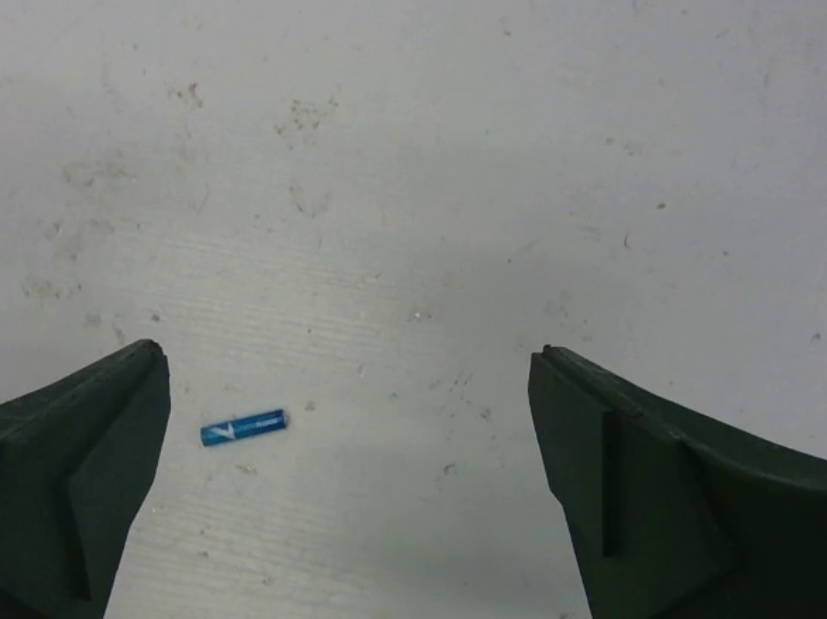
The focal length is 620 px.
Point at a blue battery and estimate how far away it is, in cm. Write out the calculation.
Position in the image: (234, 429)
Endpoints: (200, 437), (285, 417)
Size in the image = √((285 − 200)² + (437 − 417)²) = 87 px
Actual size ≈ 4.4 cm
Depth = focal length × actual size / size in the image = 620 × 4.4 / 87 = 31.4 cm
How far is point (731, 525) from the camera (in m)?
0.073
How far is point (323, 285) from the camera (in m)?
0.328
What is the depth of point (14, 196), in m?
0.336
